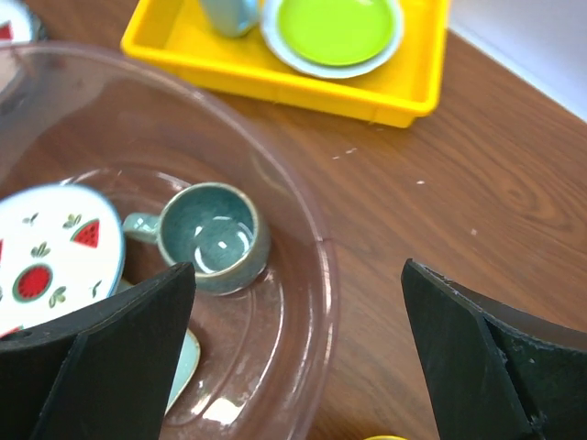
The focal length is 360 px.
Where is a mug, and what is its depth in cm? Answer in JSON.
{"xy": [211, 226], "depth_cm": 40.1}
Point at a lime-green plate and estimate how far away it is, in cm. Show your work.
Position in the image: (333, 32)
Opposite edges: (282, 33), (393, 33)
Size in the image = 393 − 282 = 111 px
Real size ≈ 14.0 cm
Depth = focal length × real size ÷ size in the image = 360 × 14.0 ÷ 111 = 45.4 cm
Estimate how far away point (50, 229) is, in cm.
38.0
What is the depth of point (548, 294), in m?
0.41
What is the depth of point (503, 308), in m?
0.09
